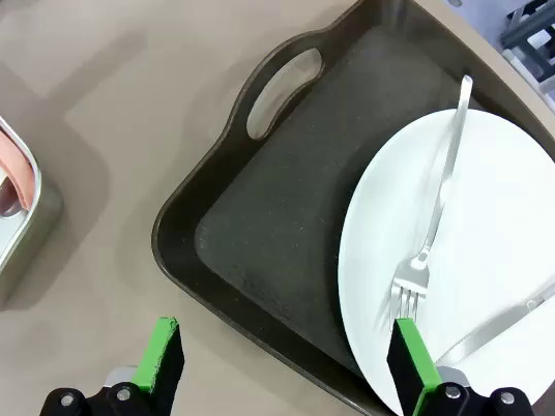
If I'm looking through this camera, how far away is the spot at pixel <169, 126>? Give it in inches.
About 9.7 in from the camera.
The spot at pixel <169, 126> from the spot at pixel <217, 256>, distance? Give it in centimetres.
Around 9.4 cm.
